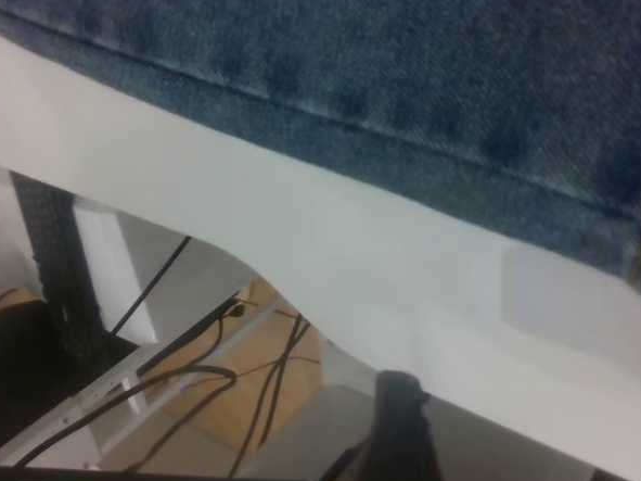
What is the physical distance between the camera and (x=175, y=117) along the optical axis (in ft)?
0.645

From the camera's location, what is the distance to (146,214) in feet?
0.763

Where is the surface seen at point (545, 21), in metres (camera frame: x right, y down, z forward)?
(0.040, -0.039, 0.118)

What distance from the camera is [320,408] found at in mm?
751

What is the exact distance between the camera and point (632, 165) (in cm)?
11.9

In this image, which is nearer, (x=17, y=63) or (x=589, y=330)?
(x=589, y=330)

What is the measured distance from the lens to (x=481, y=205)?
0.143m

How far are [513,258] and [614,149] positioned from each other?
0.037 metres

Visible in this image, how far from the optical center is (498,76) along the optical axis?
0.127 meters

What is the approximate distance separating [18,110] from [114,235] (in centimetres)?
80.8

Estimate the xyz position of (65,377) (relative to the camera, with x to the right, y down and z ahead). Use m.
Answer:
(-0.497, 0.267, 1.292)

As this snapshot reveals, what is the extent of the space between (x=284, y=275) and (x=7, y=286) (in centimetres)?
130.4

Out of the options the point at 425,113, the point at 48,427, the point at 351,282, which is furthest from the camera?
the point at 48,427

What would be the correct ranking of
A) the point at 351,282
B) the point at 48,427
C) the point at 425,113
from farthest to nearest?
1. the point at 48,427
2. the point at 351,282
3. the point at 425,113

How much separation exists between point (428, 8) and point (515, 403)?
0.100 meters

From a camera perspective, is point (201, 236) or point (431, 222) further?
point (201, 236)

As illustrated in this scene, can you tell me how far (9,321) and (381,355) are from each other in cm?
128.1

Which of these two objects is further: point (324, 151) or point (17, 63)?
point (17, 63)

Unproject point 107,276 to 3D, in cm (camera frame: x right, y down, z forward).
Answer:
(-36.0, 6.1, 111.8)

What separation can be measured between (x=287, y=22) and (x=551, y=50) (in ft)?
0.196

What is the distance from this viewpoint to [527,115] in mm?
127

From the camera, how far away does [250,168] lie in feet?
0.615

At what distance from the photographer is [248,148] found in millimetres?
183
